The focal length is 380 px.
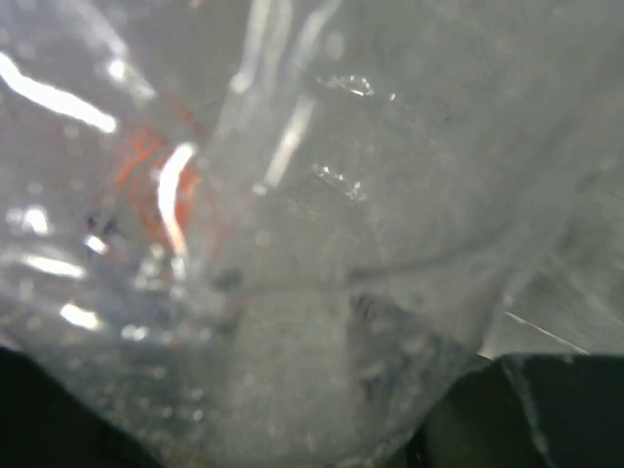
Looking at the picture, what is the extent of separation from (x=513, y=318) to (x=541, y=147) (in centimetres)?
10.5

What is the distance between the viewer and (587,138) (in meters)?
0.216

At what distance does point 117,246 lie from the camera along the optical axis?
243mm

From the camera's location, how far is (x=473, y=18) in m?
0.264

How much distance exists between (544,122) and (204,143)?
0.753 ft

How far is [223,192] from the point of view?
0.266m

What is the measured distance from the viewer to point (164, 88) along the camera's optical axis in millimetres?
313

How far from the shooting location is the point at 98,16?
337mm

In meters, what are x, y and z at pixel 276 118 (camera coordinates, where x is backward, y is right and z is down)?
(-0.297, -0.027, -0.092)

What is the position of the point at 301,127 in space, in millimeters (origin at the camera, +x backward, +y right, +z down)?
(-294, -7, -84)

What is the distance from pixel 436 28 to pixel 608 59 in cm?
11.5

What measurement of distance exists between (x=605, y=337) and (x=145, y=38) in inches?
15.70

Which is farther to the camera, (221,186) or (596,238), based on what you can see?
(221,186)

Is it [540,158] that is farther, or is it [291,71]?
[291,71]

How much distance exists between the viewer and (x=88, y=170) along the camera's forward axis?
28.1cm

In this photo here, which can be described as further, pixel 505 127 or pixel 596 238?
pixel 505 127

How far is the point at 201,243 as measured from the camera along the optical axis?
0.805 ft
